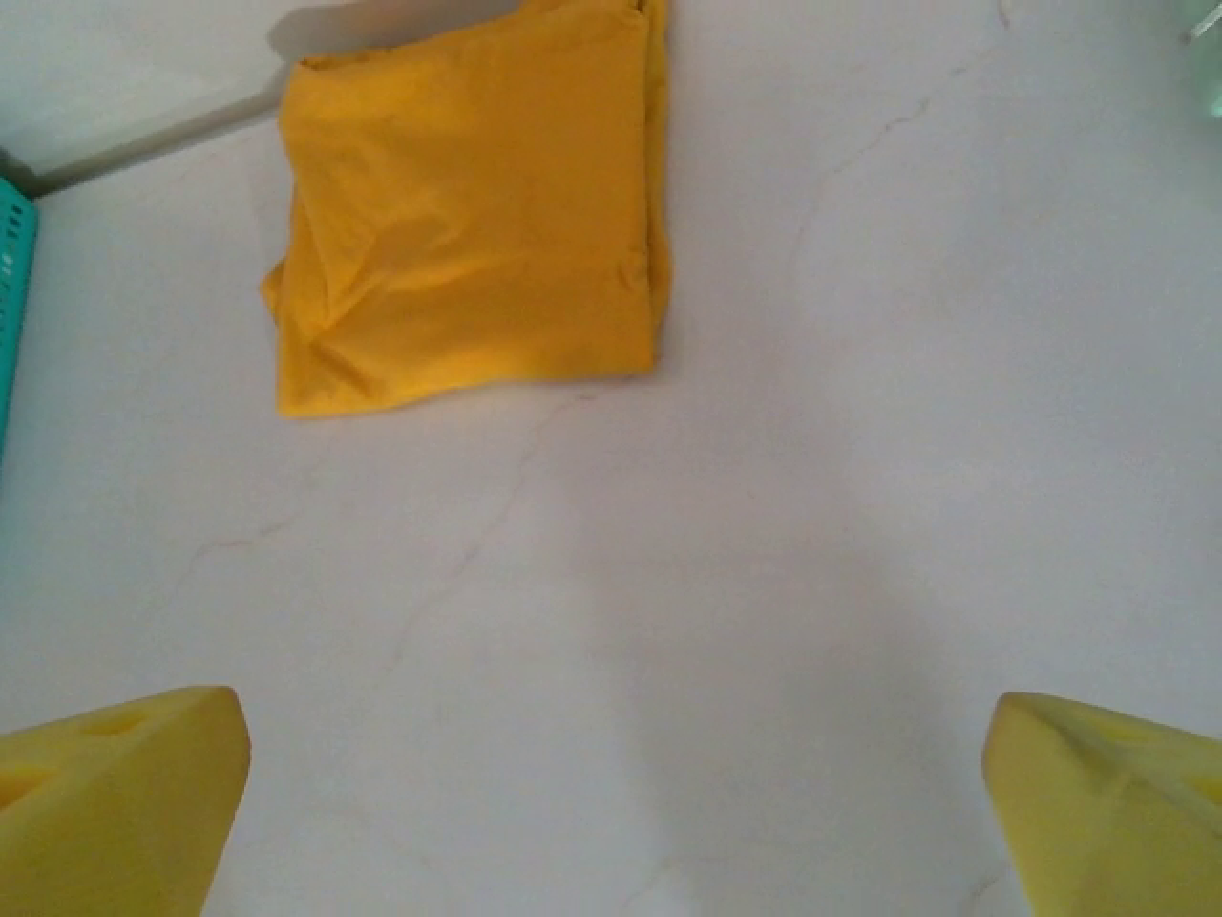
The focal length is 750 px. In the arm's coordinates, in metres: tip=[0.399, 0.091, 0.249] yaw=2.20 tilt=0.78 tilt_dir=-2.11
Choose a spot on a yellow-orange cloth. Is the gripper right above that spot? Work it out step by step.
Yellow-orange cloth: pixel (478, 234)
Spot straight below the gripper: (821, 670)
Error right in the picture ~ -0.156 m
Error up in the picture ~ 0.215 m
Picture right, in the arm's axes = (cos(yaw), sin(yaw)) = (cos(2.20), sin(2.20)) = (-0.589, 0.808)
Picture up, in the arm's axes = (-sin(yaw), cos(yaw)) = (-0.808, -0.589)
Move = error right * picture right + error up * picture up = -0.156 * (-0.589, 0.808) + 0.215 * (-0.808, -0.589) = (-0.082, -0.253) m
Goal = tip + move = (0.399, 0.091) + (-0.082, -0.253) = (0.317, -0.162) m
Length of the move = sqrt((-0.082)**2 + (-0.253)**2) = 0.266 m
Lined up (within 0.02 m)? 0.266 >= 0.02, so no
